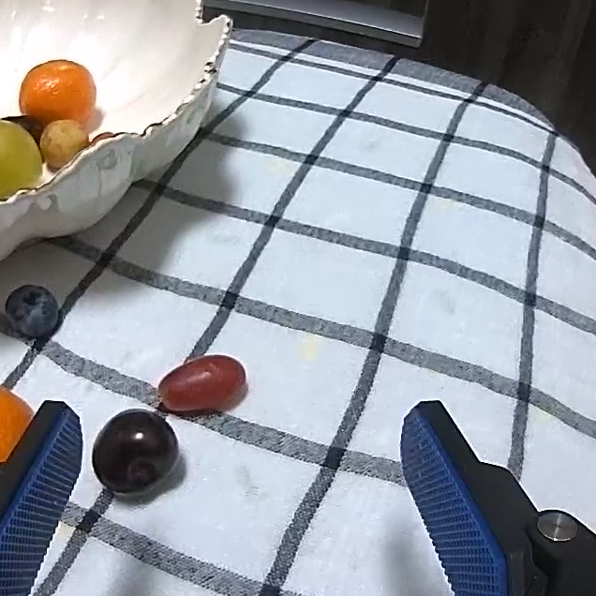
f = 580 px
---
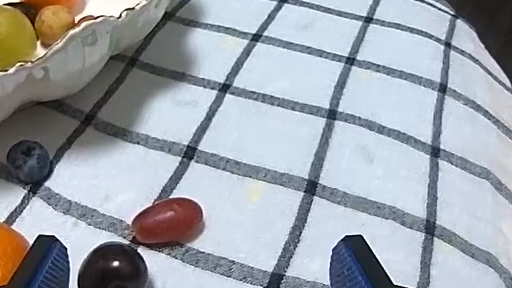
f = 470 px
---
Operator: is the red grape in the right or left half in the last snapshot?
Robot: Left
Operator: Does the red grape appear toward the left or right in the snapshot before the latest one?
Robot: Left
